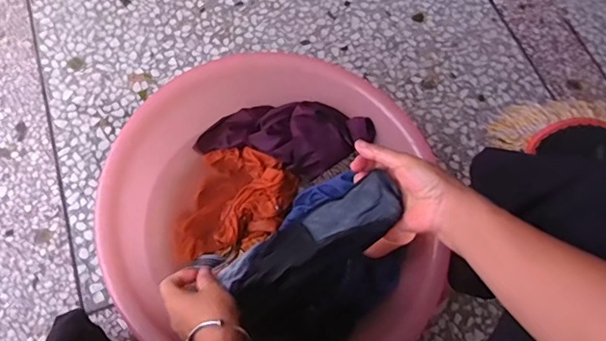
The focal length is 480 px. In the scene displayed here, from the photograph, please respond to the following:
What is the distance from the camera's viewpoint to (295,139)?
0.814 m

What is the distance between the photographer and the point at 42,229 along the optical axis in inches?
31.32

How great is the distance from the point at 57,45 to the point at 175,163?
356mm

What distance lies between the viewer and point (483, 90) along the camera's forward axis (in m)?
1.055

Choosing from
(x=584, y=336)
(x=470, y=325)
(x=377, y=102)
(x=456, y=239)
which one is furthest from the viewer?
(x=470, y=325)

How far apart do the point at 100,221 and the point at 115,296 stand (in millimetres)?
101

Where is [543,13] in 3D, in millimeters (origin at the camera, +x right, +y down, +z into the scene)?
(552, -368, 1162)

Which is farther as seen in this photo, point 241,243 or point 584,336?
point 241,243

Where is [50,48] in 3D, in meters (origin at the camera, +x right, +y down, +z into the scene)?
(-0.518, -0.250, 0.925)

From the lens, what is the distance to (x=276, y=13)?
3.429 ft

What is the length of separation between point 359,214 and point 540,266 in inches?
6.96

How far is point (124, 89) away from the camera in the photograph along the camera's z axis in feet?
3.002

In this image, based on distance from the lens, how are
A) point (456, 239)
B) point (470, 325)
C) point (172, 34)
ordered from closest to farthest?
1. point (456, 239)
2. point (470, 325)
3. point (172, 34)

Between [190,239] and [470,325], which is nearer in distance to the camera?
[190,239]

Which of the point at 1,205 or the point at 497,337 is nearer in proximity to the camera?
the point at 497,337

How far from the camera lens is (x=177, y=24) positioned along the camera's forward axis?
990mm

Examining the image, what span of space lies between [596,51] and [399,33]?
450 mm

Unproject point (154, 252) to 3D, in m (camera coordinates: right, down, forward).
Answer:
(-0.248, 0.135, 0.788)

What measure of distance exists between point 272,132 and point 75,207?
36.9 cm

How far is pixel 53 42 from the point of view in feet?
3.047

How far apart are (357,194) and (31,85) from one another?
0.703 meters

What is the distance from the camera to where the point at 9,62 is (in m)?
0.900

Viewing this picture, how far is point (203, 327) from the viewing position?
0.468 metres
